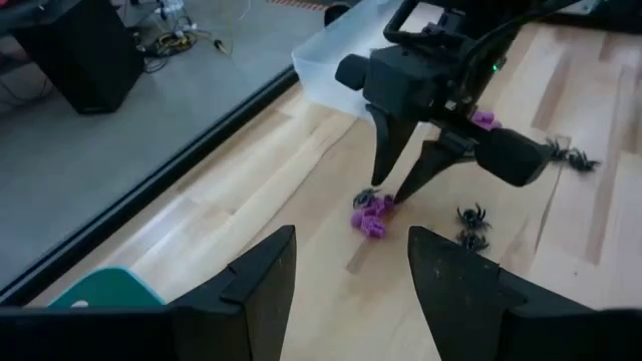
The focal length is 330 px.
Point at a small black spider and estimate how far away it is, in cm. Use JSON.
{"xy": [471, 219], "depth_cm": 30.0}
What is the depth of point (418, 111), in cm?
21.2
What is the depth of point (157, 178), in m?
0.364
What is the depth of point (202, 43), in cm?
263.5
